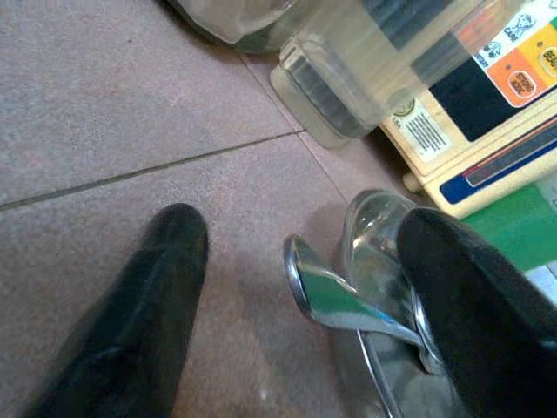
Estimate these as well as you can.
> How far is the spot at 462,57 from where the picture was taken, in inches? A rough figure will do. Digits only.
8
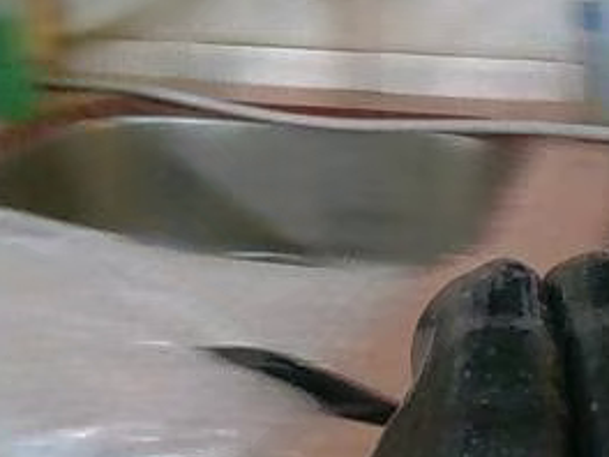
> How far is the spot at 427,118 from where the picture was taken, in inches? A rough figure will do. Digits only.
30
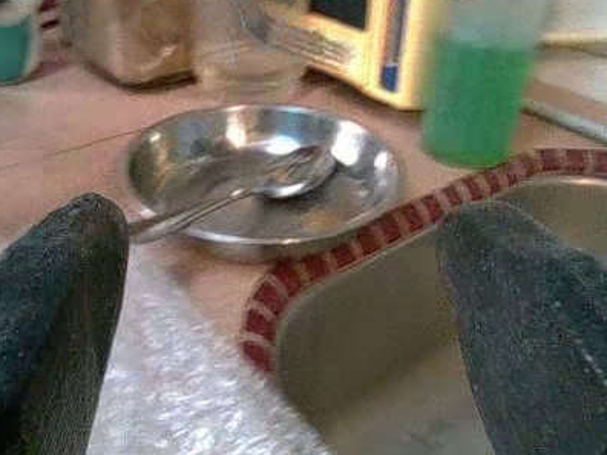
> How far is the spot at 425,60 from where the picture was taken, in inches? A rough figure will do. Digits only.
16
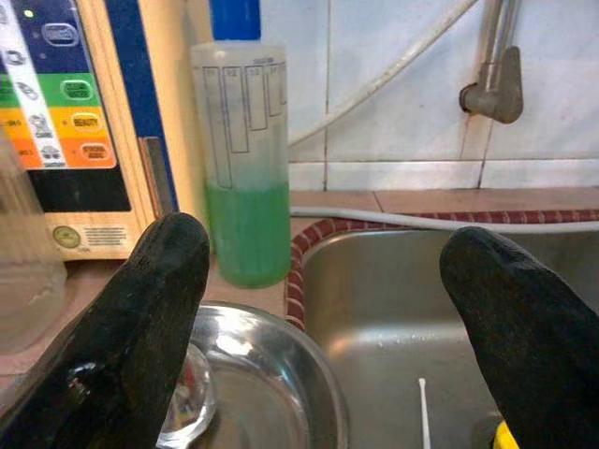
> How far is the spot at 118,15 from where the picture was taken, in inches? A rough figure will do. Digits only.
8
